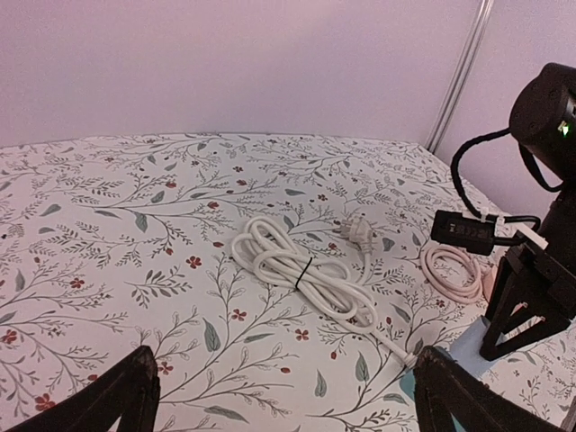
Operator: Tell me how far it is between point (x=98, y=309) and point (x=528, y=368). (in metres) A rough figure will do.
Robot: 0.50
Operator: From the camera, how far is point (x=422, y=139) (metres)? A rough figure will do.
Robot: 0.86
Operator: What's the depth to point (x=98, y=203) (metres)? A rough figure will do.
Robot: 0.35
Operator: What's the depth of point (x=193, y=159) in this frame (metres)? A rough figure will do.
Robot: 0.49
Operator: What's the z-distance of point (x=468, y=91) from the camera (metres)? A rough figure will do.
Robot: 0.74
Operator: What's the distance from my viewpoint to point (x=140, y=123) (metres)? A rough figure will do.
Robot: 0.51
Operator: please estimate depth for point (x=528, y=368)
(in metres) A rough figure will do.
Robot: 0.27
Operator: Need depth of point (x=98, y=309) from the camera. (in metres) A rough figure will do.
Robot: 0.24
